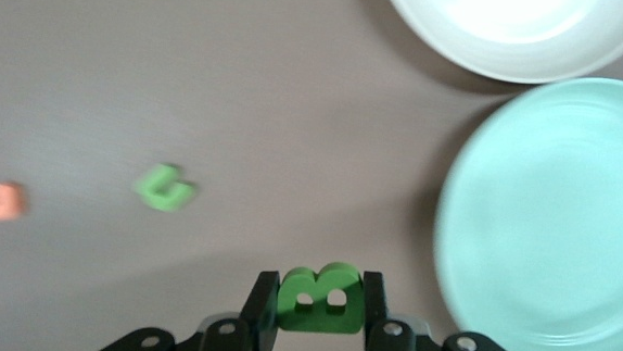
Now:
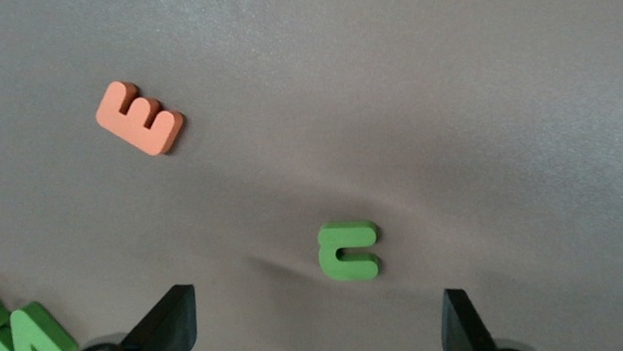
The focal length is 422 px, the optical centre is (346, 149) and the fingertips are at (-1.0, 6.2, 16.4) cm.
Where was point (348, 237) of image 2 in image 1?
[158, 178]
